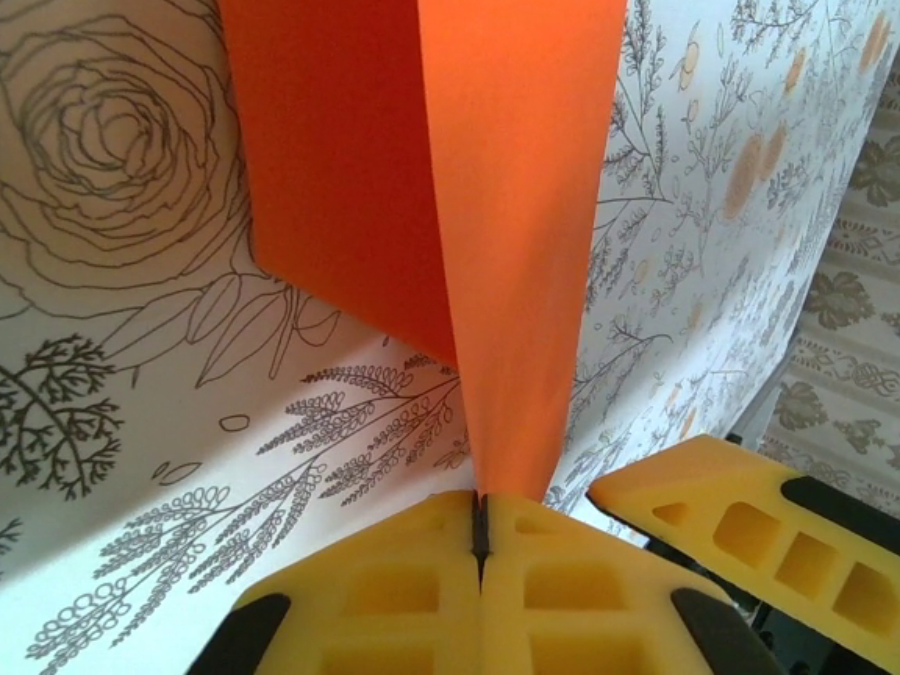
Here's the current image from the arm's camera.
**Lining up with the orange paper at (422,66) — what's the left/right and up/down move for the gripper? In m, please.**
left 0.006 m, up 0.066 m

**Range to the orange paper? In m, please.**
~0.063 m

